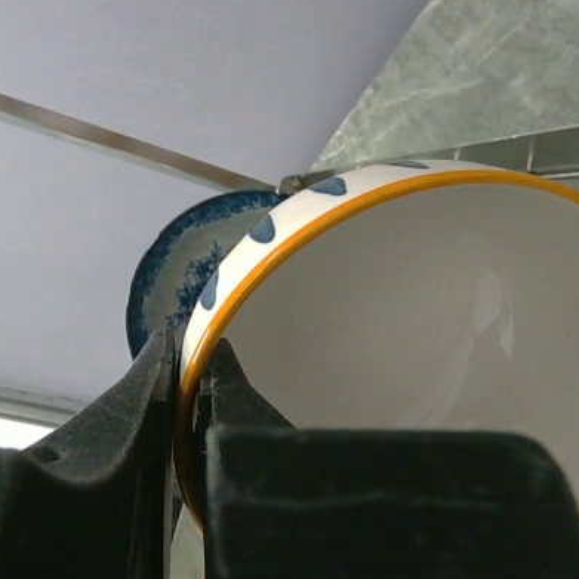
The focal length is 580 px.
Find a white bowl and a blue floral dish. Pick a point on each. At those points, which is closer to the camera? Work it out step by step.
White bowl: pixel (436, 293), depth: about 16.0 cm
Blue floral dish: pixel (175, 267), depth: about 28.5 cm
Compare the depths: 16.0 < 28.5
Closer to the camera: white bowl
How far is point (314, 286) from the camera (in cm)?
15.4
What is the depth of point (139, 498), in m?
0.09
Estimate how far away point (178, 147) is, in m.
0.51
